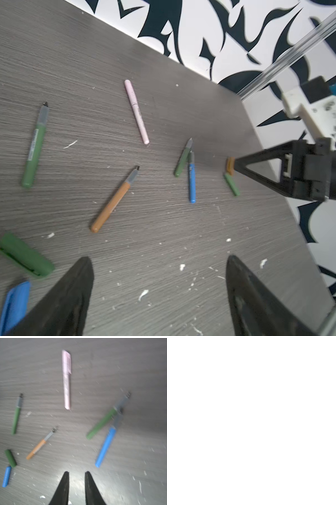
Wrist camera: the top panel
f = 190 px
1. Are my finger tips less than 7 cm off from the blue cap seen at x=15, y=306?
No
